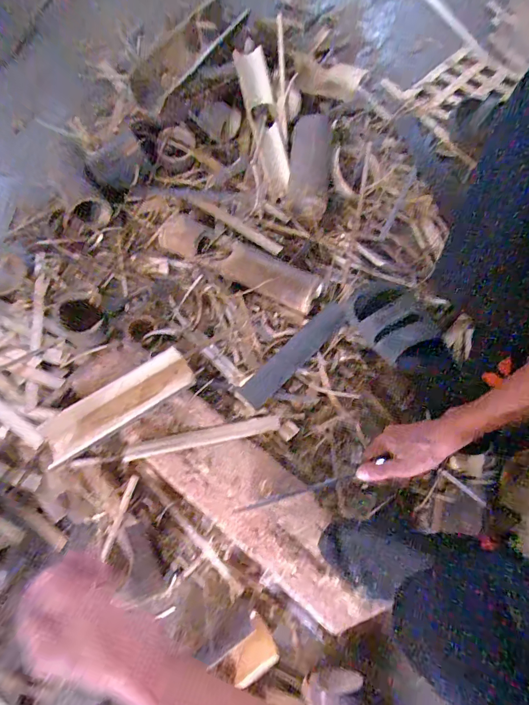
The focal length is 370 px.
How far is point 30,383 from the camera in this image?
1.940ft

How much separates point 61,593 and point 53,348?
0.413m

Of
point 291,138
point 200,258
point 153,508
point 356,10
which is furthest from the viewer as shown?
point 356,10

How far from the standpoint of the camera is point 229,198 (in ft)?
2.292

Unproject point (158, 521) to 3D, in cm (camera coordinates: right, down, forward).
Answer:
(-15.6, 25.0, 54.0)

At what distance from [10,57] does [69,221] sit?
305 mm

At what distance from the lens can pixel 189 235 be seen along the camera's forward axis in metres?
0.669

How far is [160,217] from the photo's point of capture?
718mm

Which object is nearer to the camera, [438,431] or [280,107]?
[438,431]

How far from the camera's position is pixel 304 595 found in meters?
0.474

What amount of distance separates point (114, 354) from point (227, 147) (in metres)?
0.463

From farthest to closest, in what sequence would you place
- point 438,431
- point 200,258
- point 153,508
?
point 200,258 → point 153,508 → point 438,431

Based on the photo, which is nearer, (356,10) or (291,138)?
(291,138)

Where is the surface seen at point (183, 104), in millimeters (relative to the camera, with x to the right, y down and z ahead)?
(-158, -483, 712)

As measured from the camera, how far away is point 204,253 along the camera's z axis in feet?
2.176

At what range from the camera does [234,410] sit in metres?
0.567

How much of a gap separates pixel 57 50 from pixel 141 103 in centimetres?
16.2

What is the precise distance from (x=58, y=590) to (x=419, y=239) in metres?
0.734

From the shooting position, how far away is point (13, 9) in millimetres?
624

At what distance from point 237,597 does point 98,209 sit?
2.331 feet

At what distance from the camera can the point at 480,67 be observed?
0.776 meters

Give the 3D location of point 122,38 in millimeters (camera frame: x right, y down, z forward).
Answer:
(-265, -586, 683)

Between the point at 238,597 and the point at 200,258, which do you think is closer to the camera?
the point at 238,597
